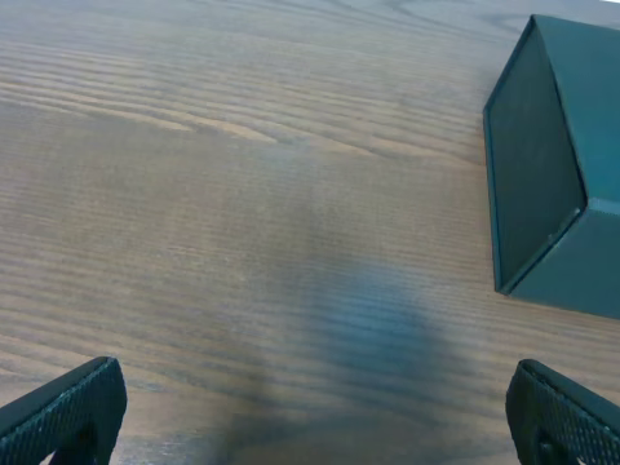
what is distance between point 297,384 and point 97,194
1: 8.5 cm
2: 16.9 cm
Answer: 2
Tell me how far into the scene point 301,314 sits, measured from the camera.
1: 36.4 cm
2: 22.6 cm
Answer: 2
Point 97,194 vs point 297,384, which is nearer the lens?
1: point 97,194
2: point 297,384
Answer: 2
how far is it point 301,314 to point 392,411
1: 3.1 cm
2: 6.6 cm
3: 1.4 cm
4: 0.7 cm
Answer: 2
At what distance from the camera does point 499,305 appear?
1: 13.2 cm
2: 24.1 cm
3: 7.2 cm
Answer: 2
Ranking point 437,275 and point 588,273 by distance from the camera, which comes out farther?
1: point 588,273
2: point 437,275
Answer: 2
